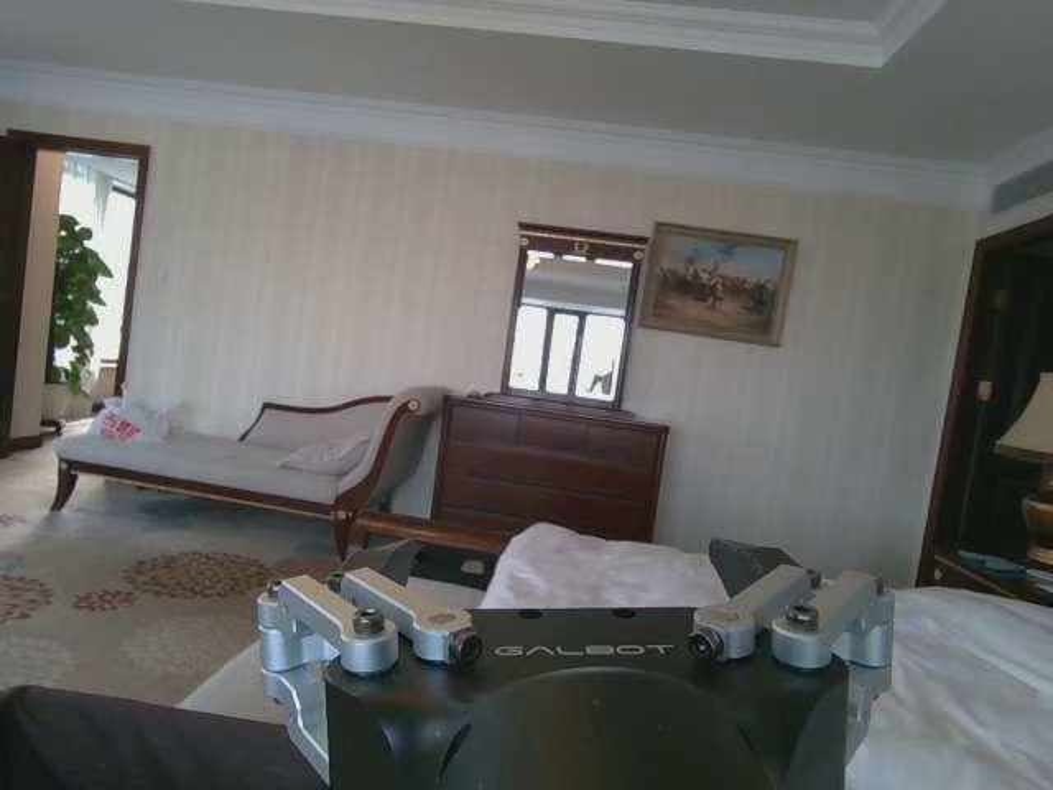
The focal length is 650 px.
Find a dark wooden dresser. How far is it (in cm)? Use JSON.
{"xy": [547, 469], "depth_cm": 324.3}
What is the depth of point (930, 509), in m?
3.442
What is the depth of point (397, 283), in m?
3.697
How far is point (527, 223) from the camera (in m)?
3.632
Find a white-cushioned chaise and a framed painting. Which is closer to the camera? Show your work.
White-cushioned chaise: at (237, 463), depth ≈ 315.4 cm
Framed painting: at (716, 283), depth ≈ 356.9 cm
Comparison: 315.4 < 356.9
Closer: white-cushioned chaise
